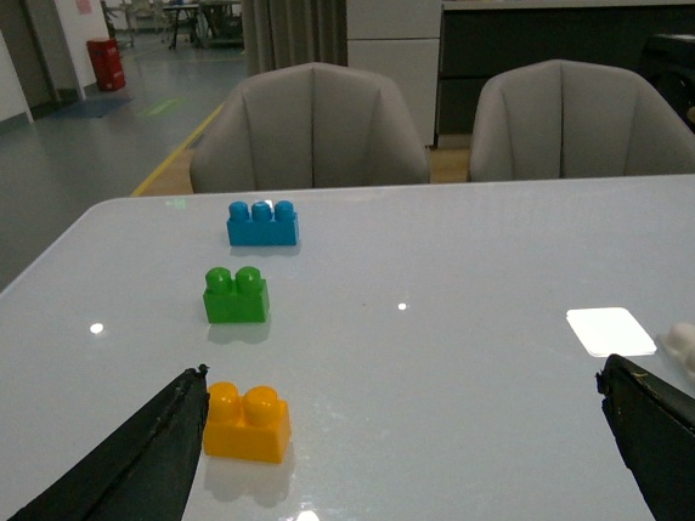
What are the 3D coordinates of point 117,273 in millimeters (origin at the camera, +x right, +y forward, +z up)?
(-312, 655, -18)

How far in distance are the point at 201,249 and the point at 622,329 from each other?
54.5cm

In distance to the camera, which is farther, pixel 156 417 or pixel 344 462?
pixel 344 462

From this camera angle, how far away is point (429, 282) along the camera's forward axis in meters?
0.609

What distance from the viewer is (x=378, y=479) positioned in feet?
1.220

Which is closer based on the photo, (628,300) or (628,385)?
(628,385)

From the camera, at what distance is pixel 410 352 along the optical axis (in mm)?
496

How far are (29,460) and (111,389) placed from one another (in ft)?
0.285

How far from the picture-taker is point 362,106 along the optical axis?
3.372 ft

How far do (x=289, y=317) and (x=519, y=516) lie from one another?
1.002ft

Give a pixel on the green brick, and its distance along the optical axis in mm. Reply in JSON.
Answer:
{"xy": [236, 296], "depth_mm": 524}

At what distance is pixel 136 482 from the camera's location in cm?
7.3

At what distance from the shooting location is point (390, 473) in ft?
1.232

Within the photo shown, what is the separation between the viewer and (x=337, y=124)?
1046 mm

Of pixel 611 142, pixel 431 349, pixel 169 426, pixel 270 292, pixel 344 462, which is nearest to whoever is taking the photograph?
pixel 169 426

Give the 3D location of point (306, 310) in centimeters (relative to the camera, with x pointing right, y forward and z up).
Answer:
(-4.7, 56.4, -5.8)

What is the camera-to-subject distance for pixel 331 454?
391 millimetres

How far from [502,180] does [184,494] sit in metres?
1.010
